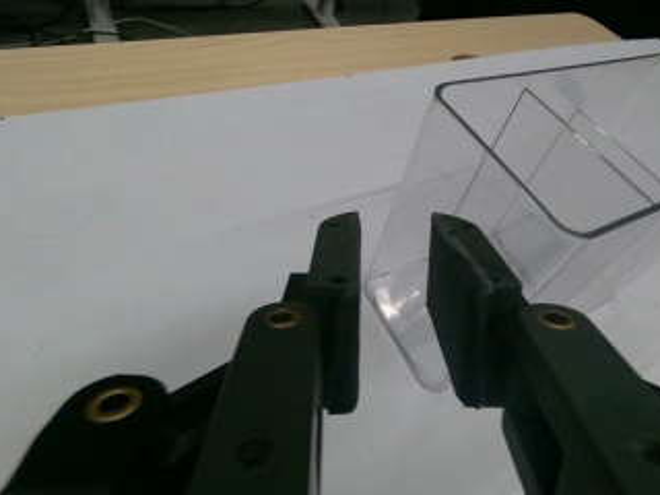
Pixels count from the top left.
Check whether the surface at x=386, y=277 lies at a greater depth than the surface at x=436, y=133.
Yes

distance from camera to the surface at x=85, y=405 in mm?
Approximately 63 mm

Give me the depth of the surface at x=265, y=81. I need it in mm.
Approximately 323 mm

